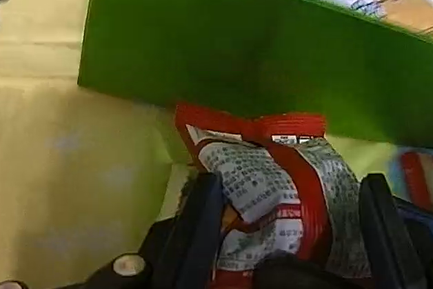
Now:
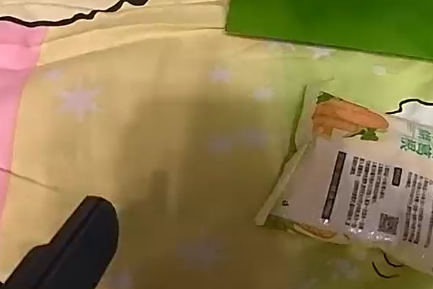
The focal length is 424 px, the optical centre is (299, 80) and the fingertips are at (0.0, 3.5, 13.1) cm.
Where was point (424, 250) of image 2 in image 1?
out of view
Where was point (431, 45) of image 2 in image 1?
[332, 116]
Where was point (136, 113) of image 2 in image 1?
out of view
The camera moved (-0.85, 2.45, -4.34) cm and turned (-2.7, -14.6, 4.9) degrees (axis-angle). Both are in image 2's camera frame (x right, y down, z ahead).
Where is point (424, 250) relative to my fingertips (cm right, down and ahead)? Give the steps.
Same point in image 1: out of view, so can't triangulate
Depth ≈ 15.0 cm
Right of the camera ≈ 4.8 cm
Down from the camera ≈ 6.6 cm
From the fingertips = (right, down, depth) − fingertips = (4.8, 6.6, 15.0) − (0.0, 3.5, 13.1) = (4.8, 3.1, 1.9) cm
Would closing now pinch that exact spot? no
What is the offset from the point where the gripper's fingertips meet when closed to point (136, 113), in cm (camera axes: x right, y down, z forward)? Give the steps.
Same point in image 1: out of view, so can't triangulate
Depth ≈ 17.1 cm
Right of the camera ≈ -7.0 cm
Down from the camera ≈ 1.4 cm
From the fingertips = (right, down, depth) − fingertips = (-7.0, 1.4, 17.1) − (0.0, 3.5, 13.1) = (-7.0, -2.1, 4.0) cm
Would closing now pinch that exact spot? no
